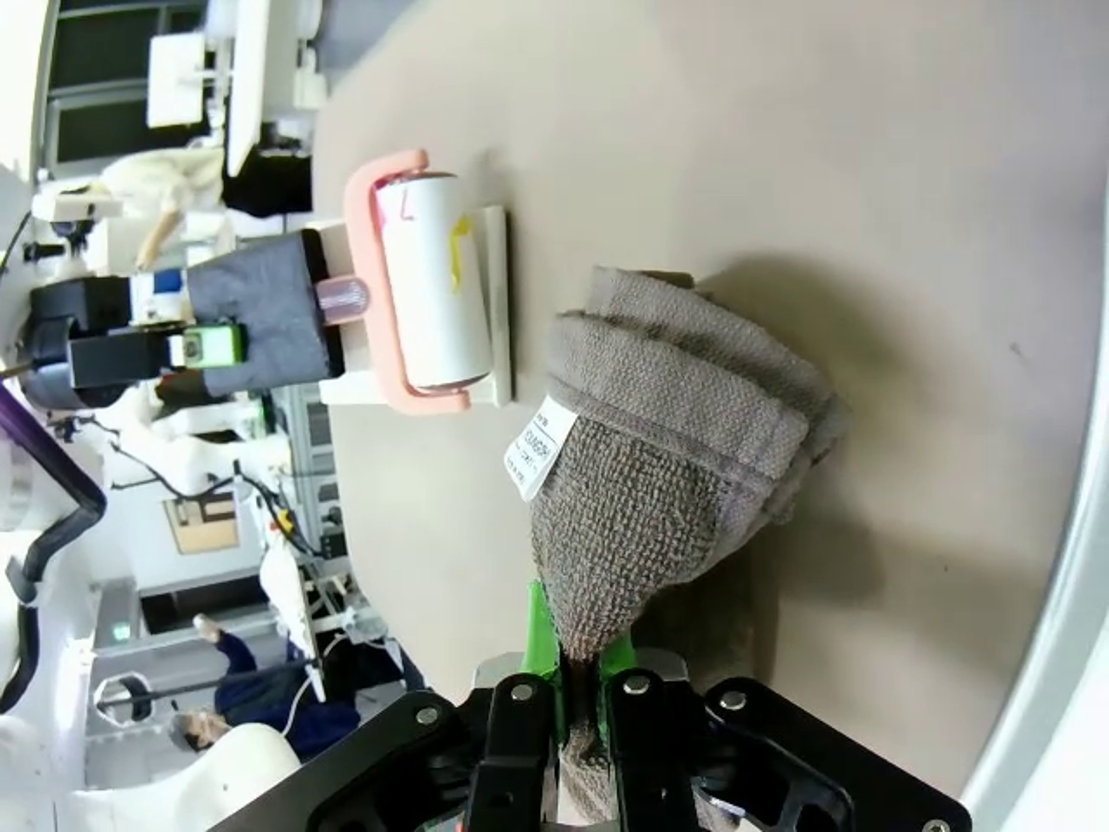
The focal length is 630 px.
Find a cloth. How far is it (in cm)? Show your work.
Position in the image: (702, 429)
Endpoints: (551, 608), (736, 317)
Apparent span = √((736 - 551)² + (608 - 317)²) = 345 px
Real span ≈ 7.0 cm
Distance = focal length × real span / apparent span = 630 × 7.0 / 345 = 12.8 cm
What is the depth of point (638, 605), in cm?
11.6
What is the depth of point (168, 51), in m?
3.237
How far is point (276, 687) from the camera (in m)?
2.112
